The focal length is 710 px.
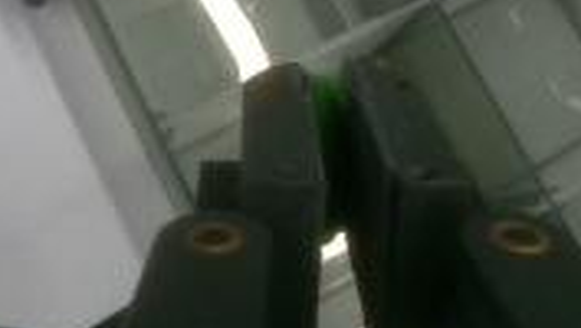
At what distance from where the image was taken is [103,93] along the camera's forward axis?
6.77 inches

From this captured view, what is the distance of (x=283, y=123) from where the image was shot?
3.34 inches

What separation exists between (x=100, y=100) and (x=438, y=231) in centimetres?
11.6

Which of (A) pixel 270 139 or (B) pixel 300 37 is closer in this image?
(A) pixel 270 139

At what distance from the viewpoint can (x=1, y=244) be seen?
0.537 feet

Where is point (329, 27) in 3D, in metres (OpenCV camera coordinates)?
(0.010, -0.036, 0.185)

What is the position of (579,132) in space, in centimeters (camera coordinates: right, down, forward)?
(7.8, -0.9, 19.6)

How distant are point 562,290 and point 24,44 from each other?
0.144 metres

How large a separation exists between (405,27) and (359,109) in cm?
7.3

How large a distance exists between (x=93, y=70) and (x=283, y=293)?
11.2cm

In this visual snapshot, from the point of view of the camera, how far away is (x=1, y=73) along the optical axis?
16.8 cm

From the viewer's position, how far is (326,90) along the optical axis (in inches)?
3.83

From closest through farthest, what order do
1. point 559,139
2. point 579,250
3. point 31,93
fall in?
1. point 579,250
2. point 31,93
3. point 559,139

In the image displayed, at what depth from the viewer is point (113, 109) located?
17.2cm

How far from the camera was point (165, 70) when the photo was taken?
175 mm

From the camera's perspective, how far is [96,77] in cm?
17.2

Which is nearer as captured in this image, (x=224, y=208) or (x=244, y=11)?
(x=224, y=208)

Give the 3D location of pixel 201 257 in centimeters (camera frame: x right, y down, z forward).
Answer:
(-0.8, 0.9, 6.7)

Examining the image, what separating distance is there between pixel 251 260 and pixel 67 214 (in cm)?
11.1

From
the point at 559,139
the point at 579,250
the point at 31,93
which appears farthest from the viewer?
the point at 559,139

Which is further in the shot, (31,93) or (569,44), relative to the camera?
(569,44)

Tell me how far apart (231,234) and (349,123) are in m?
0.029

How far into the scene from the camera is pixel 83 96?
17.1 cm
